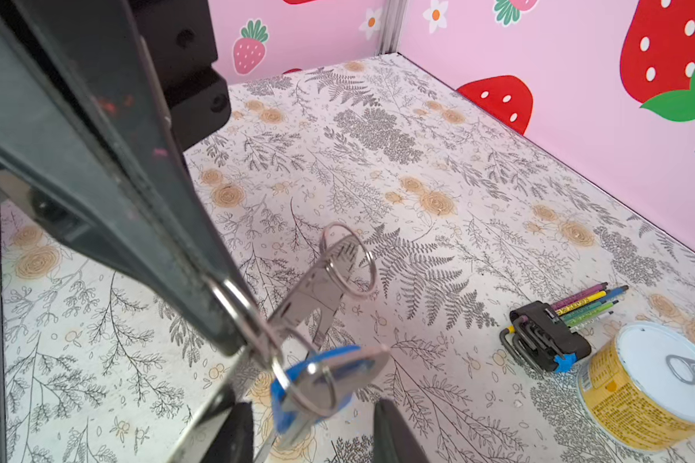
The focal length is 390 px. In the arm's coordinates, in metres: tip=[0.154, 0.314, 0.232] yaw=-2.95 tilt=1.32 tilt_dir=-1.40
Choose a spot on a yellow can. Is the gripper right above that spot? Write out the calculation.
Yellow can: pixel (655, 391)
Where the gripper would land: below the image
Offset right in the image ≈ 0.268 m
Offset up in the image ≈ 0.089 m
Image right, in the arm's axes = (cos(yaw), sin(yaw)) = (cos(-2.95), sin(-2.95)) = (-0.982, -0.190)
Image up, in the arm's axes = (-sin(yaw), cos(yaw)) = (0.190, -0.982)
Move = offset right × image right + offset up × image up = 0.268 × (-0.982, -0.190) + 0.089 × (0.190, -0.982) = (-0.246, -0.138) m
Target = tip + move = (0.154, 0.314) + (-0.246, -0.138) = (-0.092, 0.176) m
Length of the move = √((-0.246)² + (-0.138)²) = 0.282 m
Lined up (within 0.02 m)? 0.282 ≥ 0.02, so no
